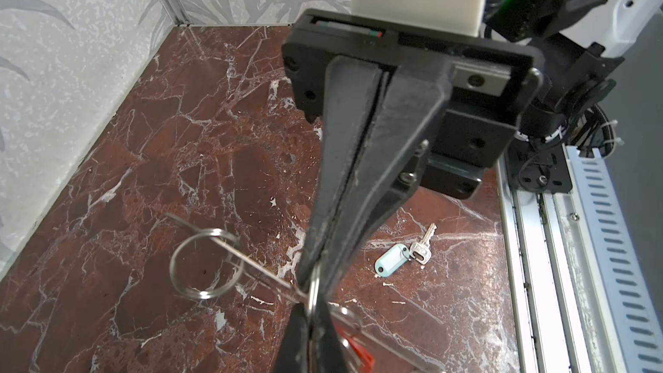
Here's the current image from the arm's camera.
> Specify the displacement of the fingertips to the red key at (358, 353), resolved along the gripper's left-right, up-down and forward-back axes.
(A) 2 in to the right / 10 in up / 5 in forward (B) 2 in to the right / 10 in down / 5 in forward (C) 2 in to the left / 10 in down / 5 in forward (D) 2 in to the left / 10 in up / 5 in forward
B
